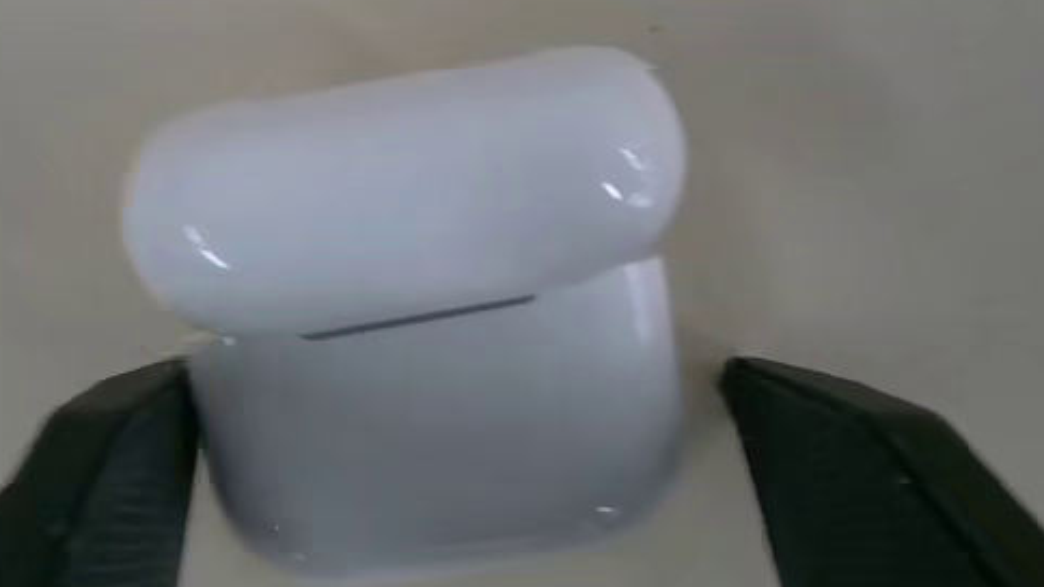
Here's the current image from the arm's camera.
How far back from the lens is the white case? 7.8 cm
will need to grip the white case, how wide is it 4.9 cm
